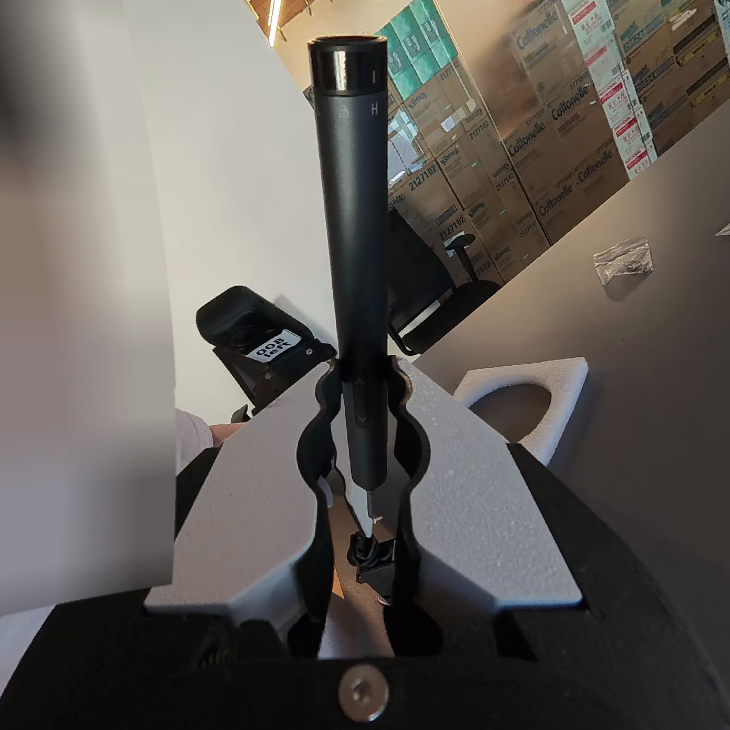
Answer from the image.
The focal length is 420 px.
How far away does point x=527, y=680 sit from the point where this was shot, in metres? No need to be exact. 0.05 metres
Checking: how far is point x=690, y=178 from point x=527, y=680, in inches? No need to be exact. 24 inches
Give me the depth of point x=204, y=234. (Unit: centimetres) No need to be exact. 224 centimetres
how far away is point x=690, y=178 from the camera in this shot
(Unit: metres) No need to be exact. 0.48 metres
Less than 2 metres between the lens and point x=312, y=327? no
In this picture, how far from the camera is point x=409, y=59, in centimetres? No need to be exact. 244 centimetres
